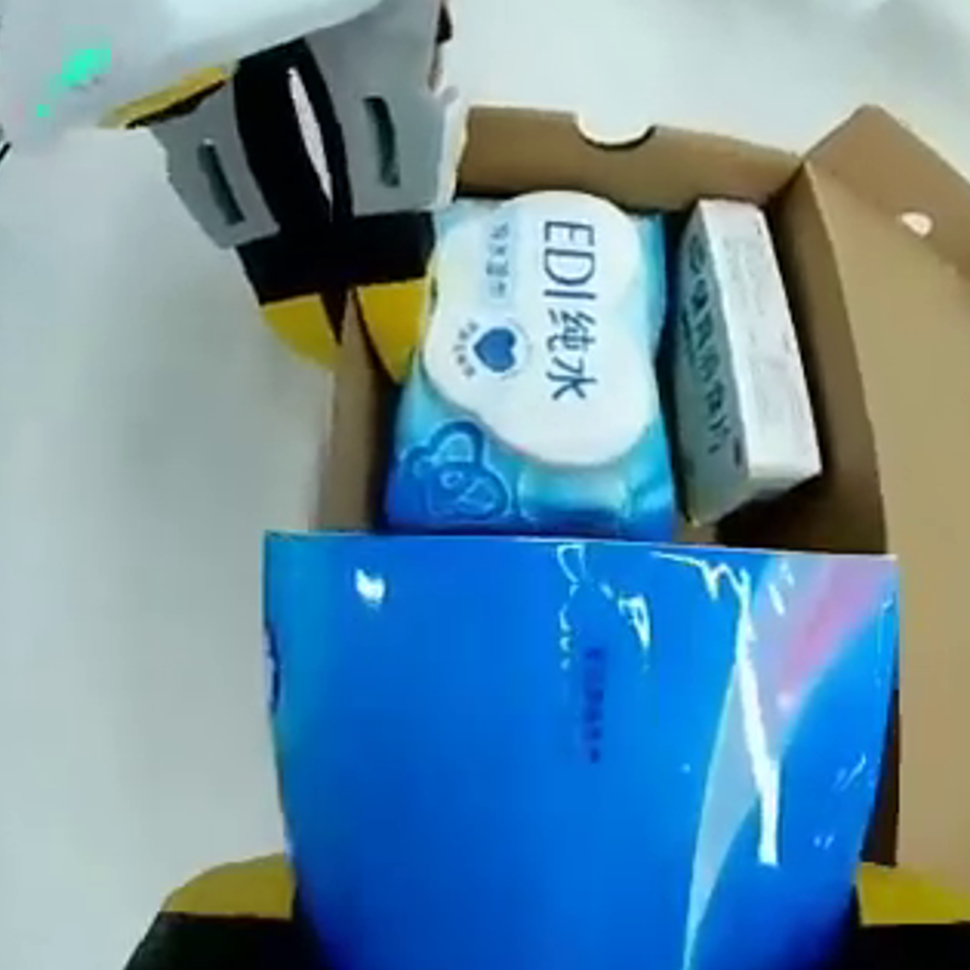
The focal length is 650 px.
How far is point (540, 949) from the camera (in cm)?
7.5
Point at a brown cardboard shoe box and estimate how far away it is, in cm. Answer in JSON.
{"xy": [959, 444], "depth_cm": 21.1}
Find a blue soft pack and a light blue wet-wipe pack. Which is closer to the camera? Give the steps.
Blue soft pack: pixel (528, 414), depth: about 19.1 cm
Light blue wet-wipe pack: pixel (583, 765), depth: about 7.9 cm
Depths: 7.9 < 19.1
Closer: light blue wet-wipe pack
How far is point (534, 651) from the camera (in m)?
0.082
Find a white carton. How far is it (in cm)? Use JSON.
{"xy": [746, 444], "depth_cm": 20.1}
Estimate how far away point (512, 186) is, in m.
0.212
